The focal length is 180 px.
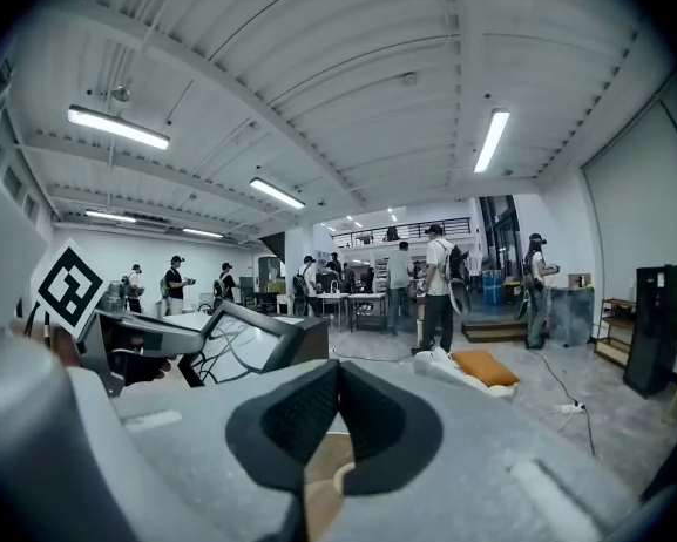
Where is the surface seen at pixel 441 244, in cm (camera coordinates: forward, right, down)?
(196.9, 125.1, -32.1)

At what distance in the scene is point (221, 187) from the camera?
2.703 meters

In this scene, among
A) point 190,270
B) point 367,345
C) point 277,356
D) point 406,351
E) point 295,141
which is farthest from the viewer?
point 190,270

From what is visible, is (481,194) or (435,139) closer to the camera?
(435,139)

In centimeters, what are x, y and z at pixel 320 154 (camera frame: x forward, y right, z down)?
(221.7, -24.3, -163.5)

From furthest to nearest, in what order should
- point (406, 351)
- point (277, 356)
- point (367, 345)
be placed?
1. point (367, 345)
2. point (406, 351)
3. point (277, 356)

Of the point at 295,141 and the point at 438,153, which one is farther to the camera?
the point at 438,153

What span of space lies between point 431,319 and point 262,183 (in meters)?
2.943

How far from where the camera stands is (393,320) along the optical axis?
3396 millimetres

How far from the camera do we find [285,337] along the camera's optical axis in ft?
0.631

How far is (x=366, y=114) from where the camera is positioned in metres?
1.547

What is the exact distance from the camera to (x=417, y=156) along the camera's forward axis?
2.243 m

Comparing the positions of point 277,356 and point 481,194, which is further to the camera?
point 481,194

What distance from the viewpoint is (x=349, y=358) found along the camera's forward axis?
7.583ft

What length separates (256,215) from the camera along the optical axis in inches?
162.36

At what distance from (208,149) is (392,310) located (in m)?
4.041

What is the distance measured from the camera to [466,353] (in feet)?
4.475

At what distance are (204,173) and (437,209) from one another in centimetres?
568.6

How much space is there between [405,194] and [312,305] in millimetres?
3136

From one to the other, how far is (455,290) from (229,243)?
5585mm

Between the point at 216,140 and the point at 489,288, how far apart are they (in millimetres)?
6175

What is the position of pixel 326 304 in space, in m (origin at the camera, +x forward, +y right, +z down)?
(4.257, -0.284, 0.814)

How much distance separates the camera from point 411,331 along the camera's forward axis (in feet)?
10.727
